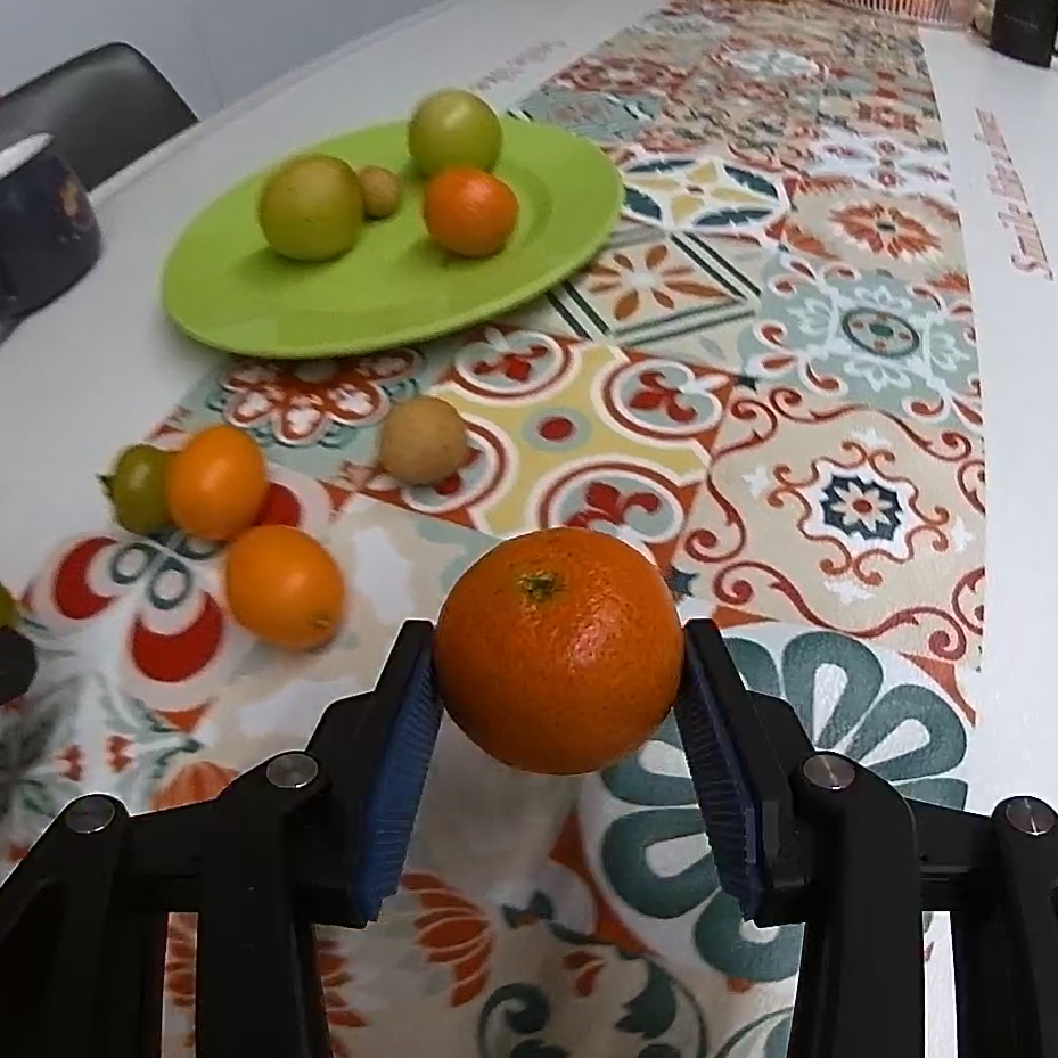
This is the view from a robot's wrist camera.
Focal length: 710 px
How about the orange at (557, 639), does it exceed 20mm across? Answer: yes
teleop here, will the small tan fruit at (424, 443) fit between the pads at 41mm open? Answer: yes
